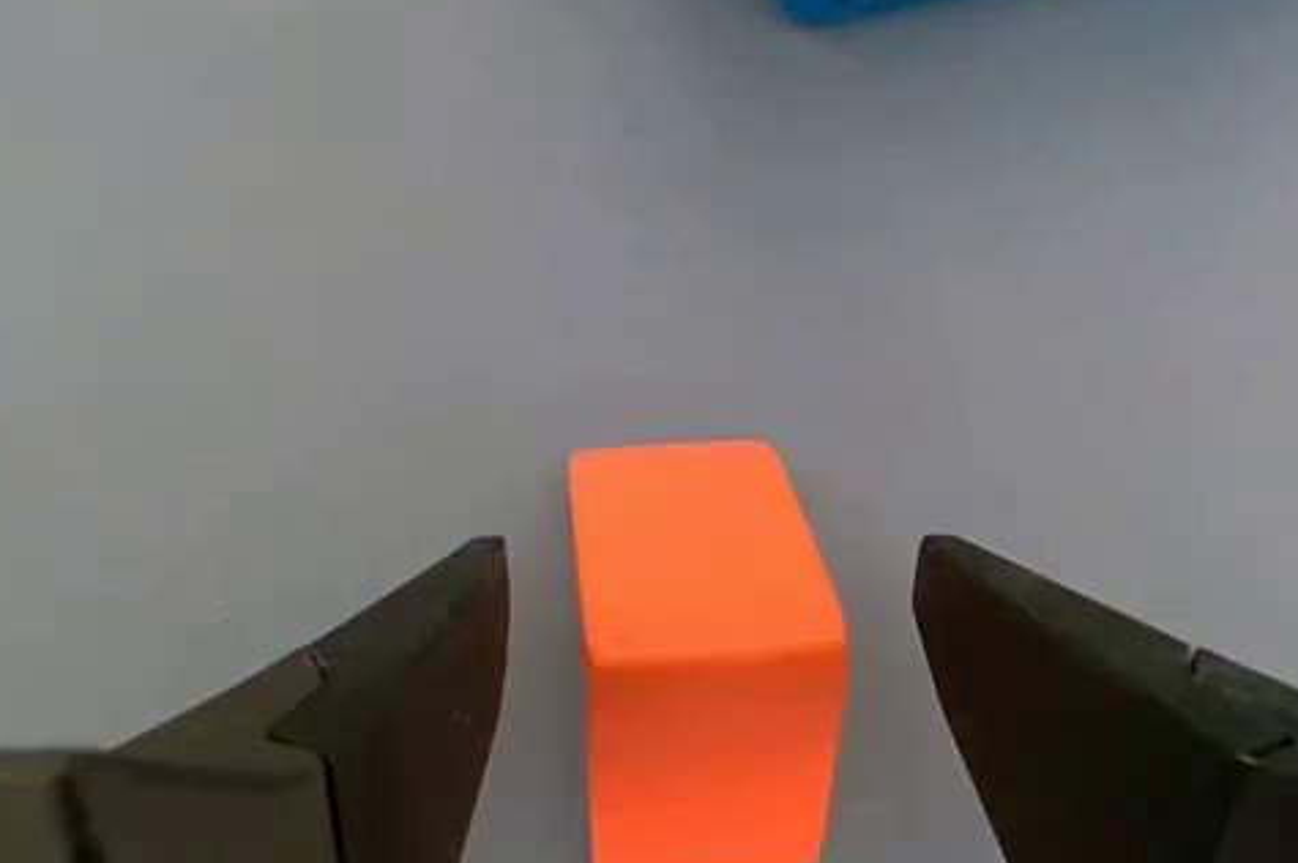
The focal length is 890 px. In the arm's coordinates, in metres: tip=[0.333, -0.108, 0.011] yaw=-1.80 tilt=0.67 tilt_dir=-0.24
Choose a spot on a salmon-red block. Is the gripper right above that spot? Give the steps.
Salmon-red block: pixel (700, 640)
Where the gripper would land: (713, 568)
Gap right in the picture ≈ -0.003 m
Gap up in the picture ≈ -0.010 m
Picture right, in the arm's axes = (cos(yaw), sin(yaw)) = (cos(-1.80), sin(-1.80)) = (-0.227, -0.974)
Picture up, in the arm's axes = (-sin(yaw), cos(yaw)) = (0.974, -0.227)
Move = gap right * picture right + gap up * picture up = -0.003 * (-0.227, -0.974) + (-0.010) * (0.974, -0.227) = (-0.009, 0.005) m
Goal = tip + move = (0.333, -0.108) + (-0.009, 0.005) = (0.324, -0.103) m
Length of the move = sqrt((-0.009)^2 + 0.005^2) = 0.010 m
Lined up (within 0.02 m)? 0.010 < 0.02, so yes
